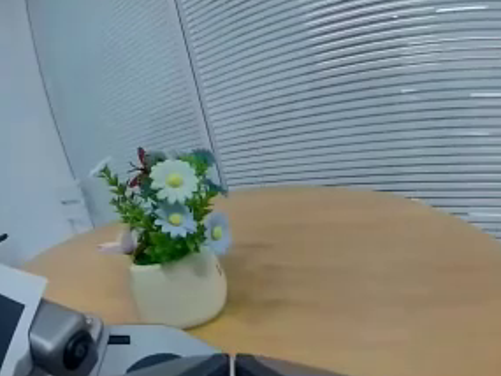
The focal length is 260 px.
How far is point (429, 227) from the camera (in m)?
0.34
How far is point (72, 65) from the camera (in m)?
1.10
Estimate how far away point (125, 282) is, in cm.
39.5
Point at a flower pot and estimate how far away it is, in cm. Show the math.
Position in the image: (187, 290)
Endpoints: (134, 302), (225, 281)
Size in pixels = sqrt((225 - 134)^2 + (302 - 281)^2) = 93 px
Real size: about 10.0 cm
Depth = focal length * real size / size in pixels = 260 * 10.0 / 93 = 28.0 cm
